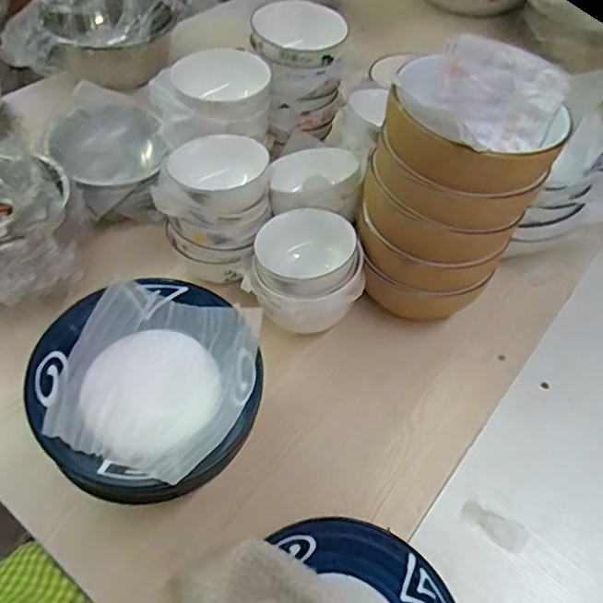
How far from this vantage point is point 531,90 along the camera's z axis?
0.571 metres

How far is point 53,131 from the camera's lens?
745 millimetres

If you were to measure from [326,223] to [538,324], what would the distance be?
0.312 m

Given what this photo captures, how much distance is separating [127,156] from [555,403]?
0.641m

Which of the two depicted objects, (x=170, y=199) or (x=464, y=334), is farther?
(x=464, y=334)

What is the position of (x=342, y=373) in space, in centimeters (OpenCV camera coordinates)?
(4.7, 8.3, 63.8)

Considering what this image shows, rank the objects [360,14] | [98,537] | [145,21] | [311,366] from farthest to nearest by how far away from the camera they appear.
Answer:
[360,14] > [145,21] > [311,366] > [98,537]

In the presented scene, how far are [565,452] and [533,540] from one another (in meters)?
0.109

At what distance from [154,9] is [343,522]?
920 millimetres

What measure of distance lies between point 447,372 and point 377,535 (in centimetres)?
24.4

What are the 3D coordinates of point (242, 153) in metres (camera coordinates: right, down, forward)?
(-0.073, -0.182, 0.681)

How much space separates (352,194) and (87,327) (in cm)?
33.4

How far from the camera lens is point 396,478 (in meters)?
0.567

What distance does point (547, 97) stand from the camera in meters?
0.550

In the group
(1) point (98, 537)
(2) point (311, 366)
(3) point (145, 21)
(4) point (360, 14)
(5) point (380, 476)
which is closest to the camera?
(1) point (98, 537)

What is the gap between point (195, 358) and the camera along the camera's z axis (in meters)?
0.532

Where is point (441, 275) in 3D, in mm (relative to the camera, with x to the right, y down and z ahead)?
(156, -29, 619)

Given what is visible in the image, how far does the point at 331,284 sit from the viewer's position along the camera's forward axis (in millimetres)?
597

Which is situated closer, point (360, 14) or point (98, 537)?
point (98, 537)

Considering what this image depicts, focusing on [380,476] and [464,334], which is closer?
[380,476]

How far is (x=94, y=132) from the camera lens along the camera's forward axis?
31.24 inches

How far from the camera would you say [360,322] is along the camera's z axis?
687 millimetres

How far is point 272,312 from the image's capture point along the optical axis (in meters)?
0.614
